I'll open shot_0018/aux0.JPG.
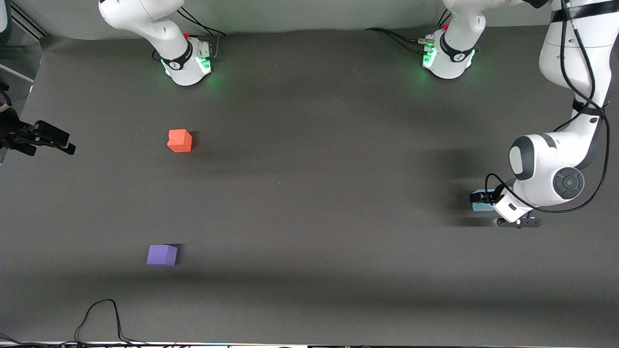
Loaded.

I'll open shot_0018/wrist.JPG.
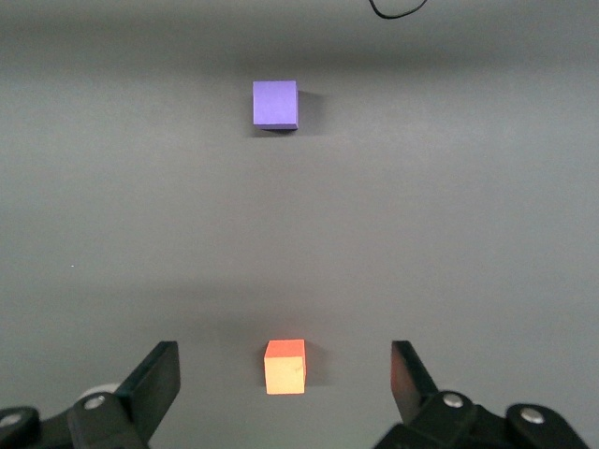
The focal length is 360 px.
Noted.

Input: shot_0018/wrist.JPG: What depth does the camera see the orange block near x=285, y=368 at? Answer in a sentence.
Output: The range from the camera to the orange block near x=285, y=368 is 22.3 in.
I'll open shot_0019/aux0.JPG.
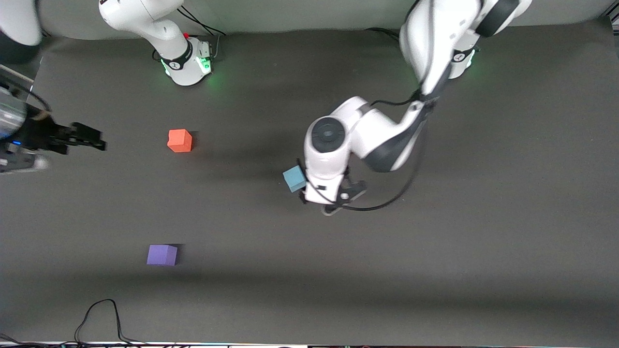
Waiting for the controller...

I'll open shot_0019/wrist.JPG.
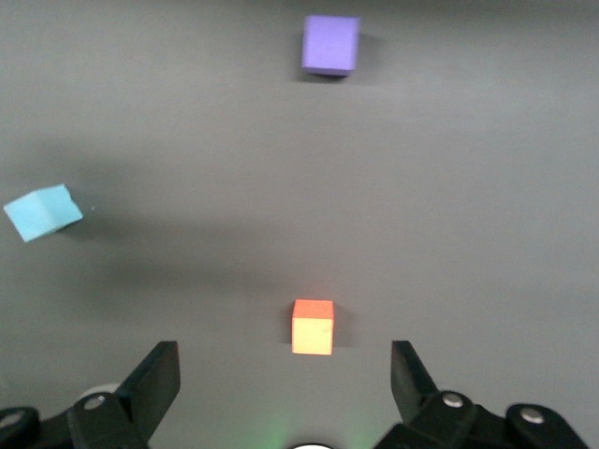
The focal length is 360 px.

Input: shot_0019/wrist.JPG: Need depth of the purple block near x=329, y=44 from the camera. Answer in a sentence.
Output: The photo places the purple block near x=329, y=44 at a depth of 17.8 in.
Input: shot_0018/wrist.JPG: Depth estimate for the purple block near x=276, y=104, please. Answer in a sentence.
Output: The range from the camera to the purple block near x=276, y=104 is 20.3 in.
